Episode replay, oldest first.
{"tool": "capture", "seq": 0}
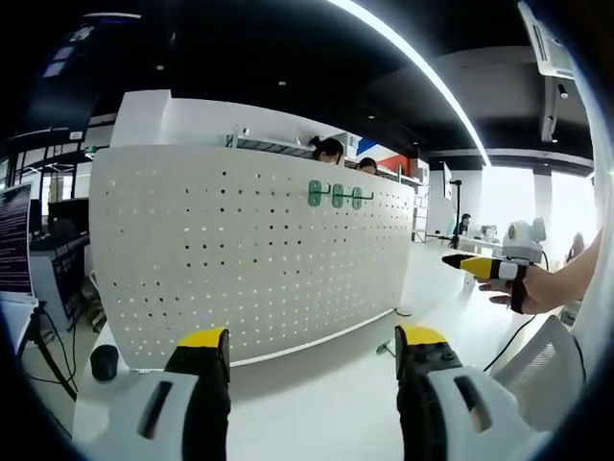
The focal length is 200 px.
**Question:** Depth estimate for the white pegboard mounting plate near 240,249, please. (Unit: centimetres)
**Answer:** 28.9 cm

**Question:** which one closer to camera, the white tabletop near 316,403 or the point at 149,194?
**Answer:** The point at 149,194

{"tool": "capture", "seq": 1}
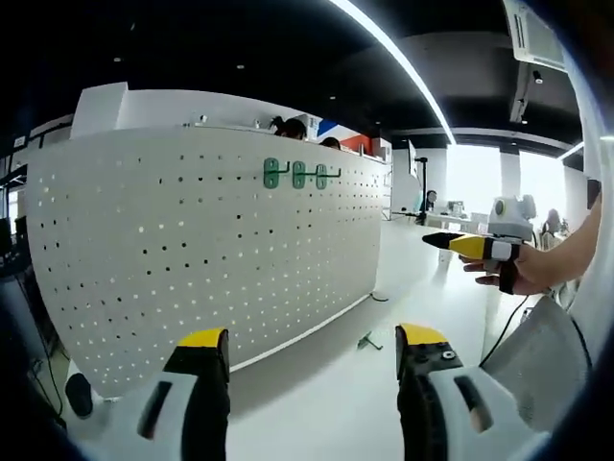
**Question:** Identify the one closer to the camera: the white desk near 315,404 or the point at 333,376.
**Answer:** The white desk near 315,404

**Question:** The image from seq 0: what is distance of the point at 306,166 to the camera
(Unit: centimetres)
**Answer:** 32.7 cm

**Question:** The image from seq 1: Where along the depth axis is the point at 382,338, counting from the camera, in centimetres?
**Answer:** 36.8 cm

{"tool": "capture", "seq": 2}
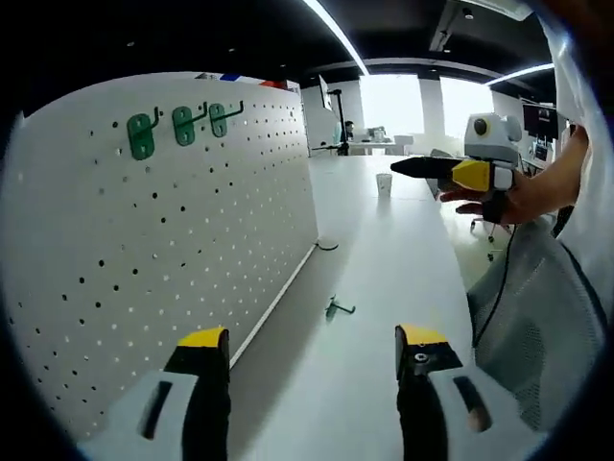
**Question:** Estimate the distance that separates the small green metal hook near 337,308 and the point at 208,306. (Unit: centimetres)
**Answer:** 21.0 cm

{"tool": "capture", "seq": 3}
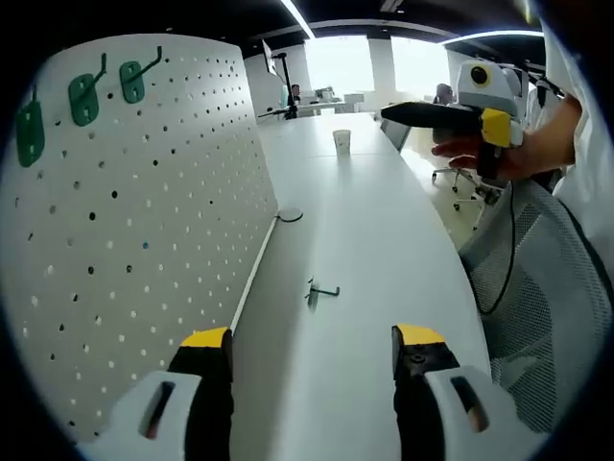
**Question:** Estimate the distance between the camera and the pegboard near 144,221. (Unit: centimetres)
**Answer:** 12.6 cm

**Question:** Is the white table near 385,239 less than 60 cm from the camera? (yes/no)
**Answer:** Yes

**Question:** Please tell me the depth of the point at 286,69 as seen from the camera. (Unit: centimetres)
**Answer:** 149.2 cm

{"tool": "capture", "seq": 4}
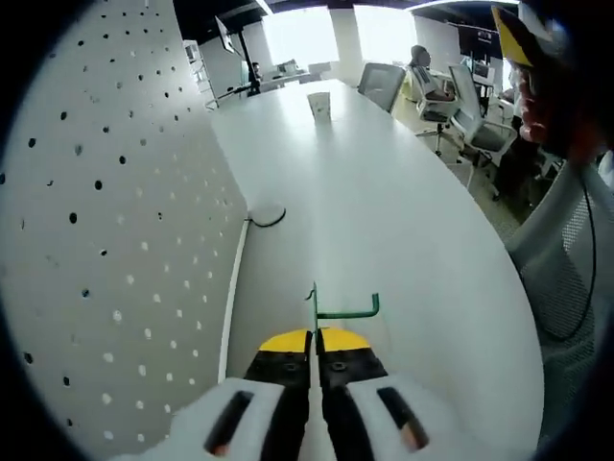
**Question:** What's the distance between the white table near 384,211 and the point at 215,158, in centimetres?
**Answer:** 22.4 cm

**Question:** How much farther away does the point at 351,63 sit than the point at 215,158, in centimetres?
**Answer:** 354.7 cm

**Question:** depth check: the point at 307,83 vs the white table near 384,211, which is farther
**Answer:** The point at 307,83

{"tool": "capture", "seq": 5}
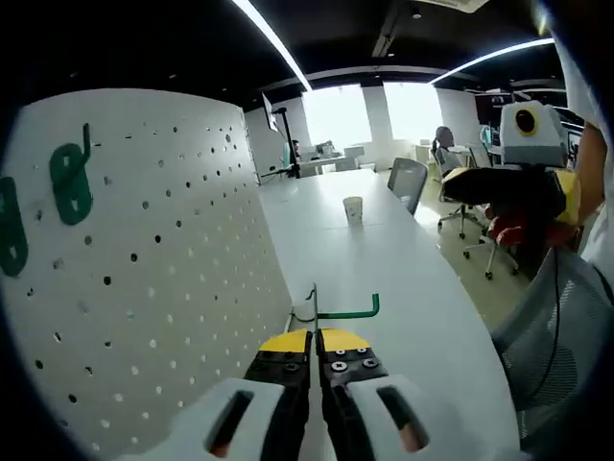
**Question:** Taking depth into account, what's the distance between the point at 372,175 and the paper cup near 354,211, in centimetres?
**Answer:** 84.4 cm

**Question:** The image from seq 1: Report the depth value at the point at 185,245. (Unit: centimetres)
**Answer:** 21.1 cm

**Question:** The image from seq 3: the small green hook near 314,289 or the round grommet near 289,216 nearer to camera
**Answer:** The small green hook

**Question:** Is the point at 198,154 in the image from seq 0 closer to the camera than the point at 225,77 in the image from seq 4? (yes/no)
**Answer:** Yes

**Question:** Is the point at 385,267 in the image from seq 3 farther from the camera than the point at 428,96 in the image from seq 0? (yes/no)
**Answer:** No

